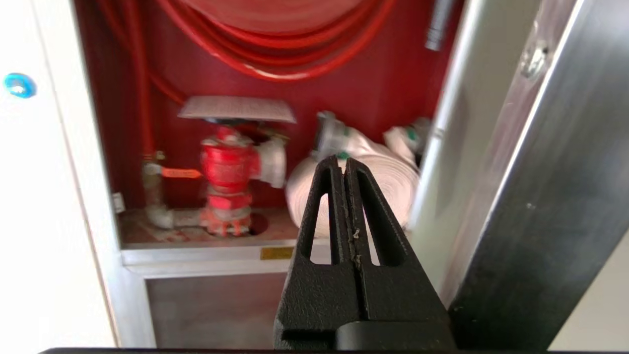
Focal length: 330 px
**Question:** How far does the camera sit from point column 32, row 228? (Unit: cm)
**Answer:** 80

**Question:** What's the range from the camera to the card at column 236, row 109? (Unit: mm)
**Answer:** 609

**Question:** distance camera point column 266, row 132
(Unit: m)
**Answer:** 0.70

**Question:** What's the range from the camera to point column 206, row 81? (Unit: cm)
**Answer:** 67

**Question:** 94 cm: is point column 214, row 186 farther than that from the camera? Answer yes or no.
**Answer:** no

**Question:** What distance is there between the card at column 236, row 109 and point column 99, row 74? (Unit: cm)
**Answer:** 26

